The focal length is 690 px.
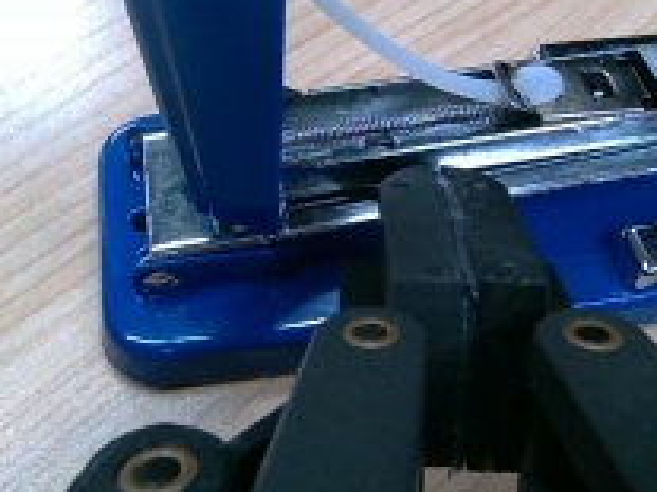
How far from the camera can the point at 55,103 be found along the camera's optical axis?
143mm

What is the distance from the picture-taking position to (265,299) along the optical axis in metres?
0.11

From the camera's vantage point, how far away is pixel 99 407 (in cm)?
11.1

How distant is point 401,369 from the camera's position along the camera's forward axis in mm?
65

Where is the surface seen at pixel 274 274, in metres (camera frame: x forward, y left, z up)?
(0.111, 0.008, -0.004)

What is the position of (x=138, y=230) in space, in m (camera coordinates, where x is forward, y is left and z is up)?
(0.116, 0.031, 0.003)

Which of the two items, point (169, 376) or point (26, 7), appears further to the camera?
point (26, 7)

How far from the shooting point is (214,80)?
8.1 cm

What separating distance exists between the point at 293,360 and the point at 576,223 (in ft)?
0.18

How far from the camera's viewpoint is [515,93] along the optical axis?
10.5 centimetres

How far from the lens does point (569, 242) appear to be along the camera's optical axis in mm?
117

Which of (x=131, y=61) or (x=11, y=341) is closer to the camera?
(x=11, y=341)

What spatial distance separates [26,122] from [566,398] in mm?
120

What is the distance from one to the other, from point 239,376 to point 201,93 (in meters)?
0.05

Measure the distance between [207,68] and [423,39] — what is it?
9.1 centimetres

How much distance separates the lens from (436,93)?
0.11m

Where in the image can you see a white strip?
(372, 39)

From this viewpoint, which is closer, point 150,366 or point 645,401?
point 645,401
